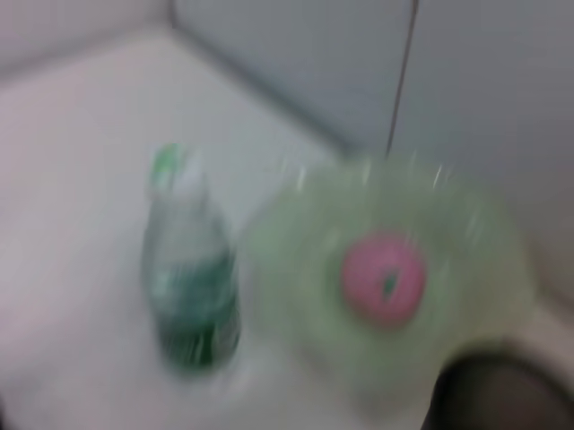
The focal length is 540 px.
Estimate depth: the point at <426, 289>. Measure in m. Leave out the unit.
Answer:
0.489
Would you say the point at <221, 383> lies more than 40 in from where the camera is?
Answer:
no
